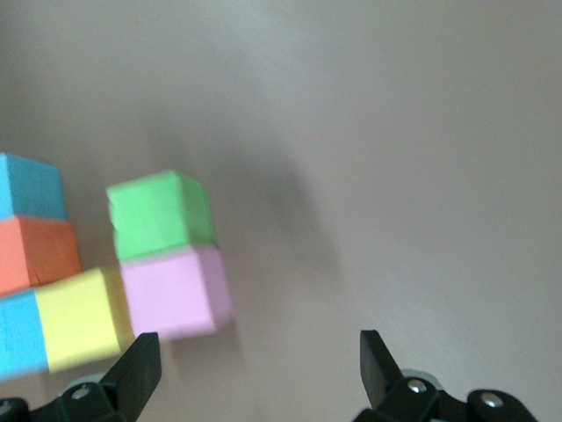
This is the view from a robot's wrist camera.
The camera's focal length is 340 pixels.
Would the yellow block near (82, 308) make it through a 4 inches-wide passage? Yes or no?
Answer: yes
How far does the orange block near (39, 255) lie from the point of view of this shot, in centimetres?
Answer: 28.9 centimetres.
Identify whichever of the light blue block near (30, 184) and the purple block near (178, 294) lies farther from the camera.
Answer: The light blue block is further.
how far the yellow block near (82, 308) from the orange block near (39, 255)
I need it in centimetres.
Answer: Best guess: 7.3 centimetres.
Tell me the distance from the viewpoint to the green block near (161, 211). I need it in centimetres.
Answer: Looks like 25.1 centimetres.
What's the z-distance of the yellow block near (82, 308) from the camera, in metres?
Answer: Depth: 0.258 metres.
